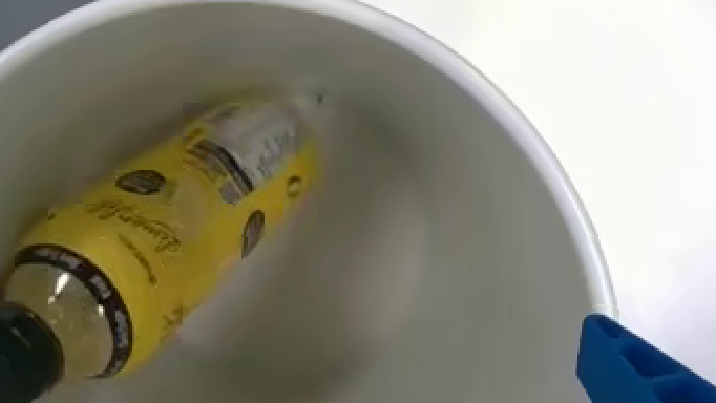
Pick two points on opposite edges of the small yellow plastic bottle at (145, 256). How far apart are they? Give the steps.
Physical size ≈ 6.0 cm
Opposite edges: (96, 183), (186, 318)
Apparent size = √((186 - 96)² + (318 - 183)²) = 162 px
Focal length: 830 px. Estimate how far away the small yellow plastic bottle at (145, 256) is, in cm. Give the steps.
Distance = focal length · physical size / apparent size = 830 · 6.0 / 162 = 30.7 cm
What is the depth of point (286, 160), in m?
0.372
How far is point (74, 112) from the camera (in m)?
0.283
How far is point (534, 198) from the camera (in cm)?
22.8
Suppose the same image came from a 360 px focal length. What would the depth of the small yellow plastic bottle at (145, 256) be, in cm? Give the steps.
Distance = focal length · physical size / apparent size = 360 · 6.0 / 162 = 13.3 cm
